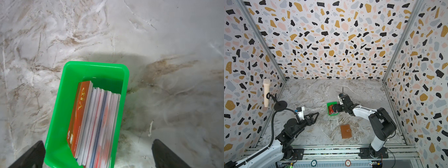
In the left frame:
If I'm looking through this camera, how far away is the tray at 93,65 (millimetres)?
140 mm
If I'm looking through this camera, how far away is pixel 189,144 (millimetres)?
132 mm
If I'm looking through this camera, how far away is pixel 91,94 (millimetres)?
136 mm
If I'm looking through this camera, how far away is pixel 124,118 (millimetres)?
156 mm
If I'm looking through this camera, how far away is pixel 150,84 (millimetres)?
155 mm
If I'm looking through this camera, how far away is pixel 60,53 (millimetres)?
216 mm
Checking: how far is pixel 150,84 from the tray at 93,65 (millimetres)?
79 mm
